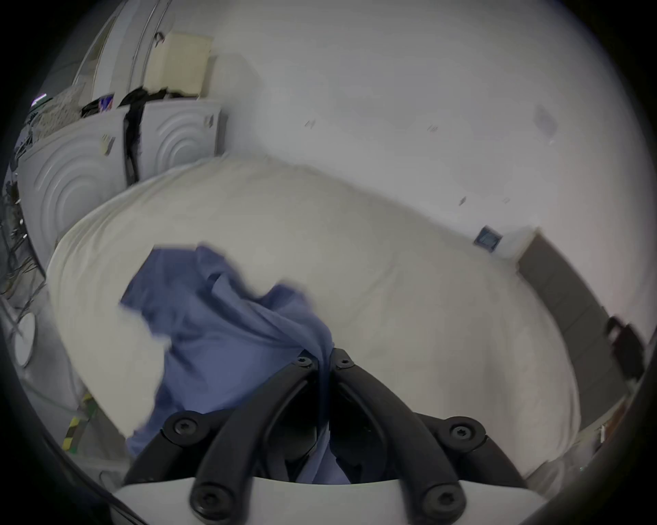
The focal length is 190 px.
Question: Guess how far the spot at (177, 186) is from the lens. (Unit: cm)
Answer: 49.8 centimeters

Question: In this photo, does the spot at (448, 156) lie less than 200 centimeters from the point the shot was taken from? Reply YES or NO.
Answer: YES

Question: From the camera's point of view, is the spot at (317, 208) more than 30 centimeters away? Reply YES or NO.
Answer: YES

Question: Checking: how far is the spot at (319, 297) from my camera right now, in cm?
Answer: 34.1 centimeters

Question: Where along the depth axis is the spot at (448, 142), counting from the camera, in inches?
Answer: 30.9 inches

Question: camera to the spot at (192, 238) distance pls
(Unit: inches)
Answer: 13.9 inches

